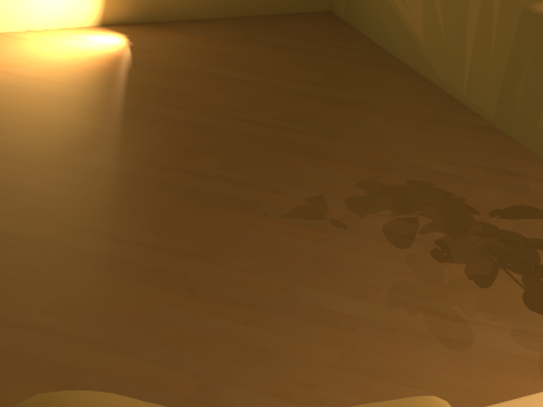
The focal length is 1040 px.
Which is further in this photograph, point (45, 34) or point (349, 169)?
point (45, 34)

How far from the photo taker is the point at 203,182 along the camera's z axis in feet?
8.86

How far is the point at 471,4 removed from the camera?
3151 millimetres

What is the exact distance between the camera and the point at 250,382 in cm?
194

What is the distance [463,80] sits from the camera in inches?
128

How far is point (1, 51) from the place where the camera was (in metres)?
3.54

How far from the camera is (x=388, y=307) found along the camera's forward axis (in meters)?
2.18

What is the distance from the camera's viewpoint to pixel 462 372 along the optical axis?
197 cm

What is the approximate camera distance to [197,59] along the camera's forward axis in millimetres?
3549

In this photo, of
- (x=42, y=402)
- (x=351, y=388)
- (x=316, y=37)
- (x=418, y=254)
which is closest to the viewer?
(x=42, y=402)

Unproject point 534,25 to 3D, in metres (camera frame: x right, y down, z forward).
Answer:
(0.72, -0.49, 2.86)

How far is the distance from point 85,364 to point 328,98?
1525mm

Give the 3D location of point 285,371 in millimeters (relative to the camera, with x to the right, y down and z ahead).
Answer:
(26, 317, 1969)

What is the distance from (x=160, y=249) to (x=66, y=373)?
49 centimetres

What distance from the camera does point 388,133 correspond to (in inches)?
120

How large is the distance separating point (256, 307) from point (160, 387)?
33 centimetres

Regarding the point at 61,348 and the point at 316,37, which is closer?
the point at 61,348

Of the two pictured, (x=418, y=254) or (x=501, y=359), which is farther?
(x=418, y=254)

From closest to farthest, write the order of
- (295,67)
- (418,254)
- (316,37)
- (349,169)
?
(418,254) → (349,169) → (295,67) → (316,37)

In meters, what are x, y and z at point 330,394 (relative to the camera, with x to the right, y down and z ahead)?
(0.11, 0.35, 1.90)

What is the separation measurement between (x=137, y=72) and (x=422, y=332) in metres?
1.65

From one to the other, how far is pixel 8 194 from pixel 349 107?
1.08 metres

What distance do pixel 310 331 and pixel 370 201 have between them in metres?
0.62
